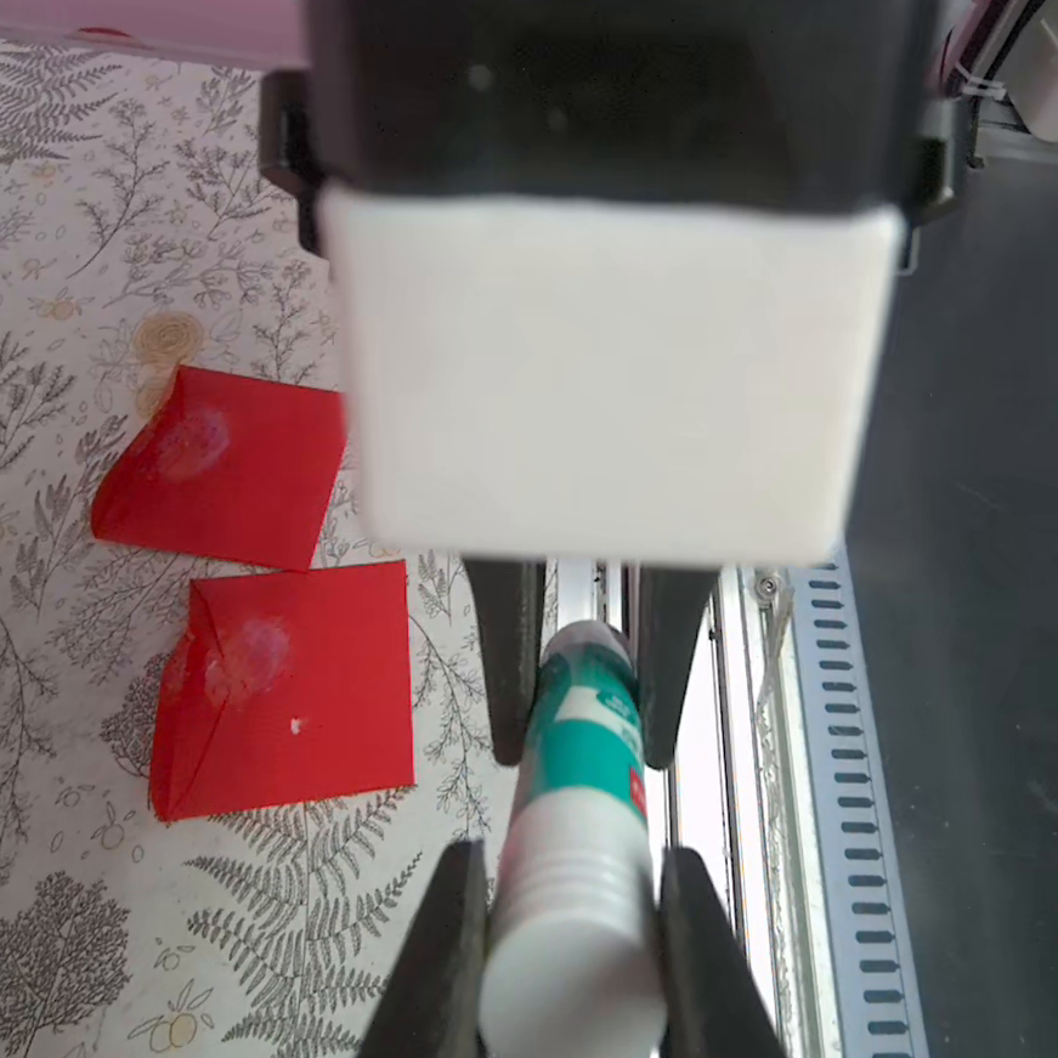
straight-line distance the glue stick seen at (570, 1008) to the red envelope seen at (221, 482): 15.8 in
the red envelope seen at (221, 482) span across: 4.4 in
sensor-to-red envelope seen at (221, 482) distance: 16.9 in
